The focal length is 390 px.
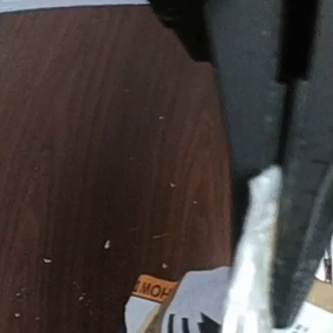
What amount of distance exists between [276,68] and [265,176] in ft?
0.08

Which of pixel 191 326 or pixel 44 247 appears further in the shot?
pixel 44 247

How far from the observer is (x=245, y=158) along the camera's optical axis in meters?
0.09

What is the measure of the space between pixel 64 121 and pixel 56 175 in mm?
73

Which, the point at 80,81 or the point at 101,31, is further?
the point at 101,31

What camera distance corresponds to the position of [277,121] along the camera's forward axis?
0.08 m

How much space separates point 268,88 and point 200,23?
0.04 m

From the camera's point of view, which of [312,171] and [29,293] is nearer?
[312,171]

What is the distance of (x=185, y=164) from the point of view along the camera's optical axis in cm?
43.5

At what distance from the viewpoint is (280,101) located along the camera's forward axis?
84 millimetres

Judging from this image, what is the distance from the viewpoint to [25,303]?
15.09 inches

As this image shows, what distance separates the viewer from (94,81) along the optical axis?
1.659ft

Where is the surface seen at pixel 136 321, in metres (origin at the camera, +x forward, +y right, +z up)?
(0.211, -0.019, -0.086)

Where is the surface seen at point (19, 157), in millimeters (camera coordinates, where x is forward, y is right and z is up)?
(465, -181, 12)

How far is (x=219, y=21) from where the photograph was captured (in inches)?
3.61

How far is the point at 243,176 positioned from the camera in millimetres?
86

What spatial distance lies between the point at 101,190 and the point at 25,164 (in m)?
0.11
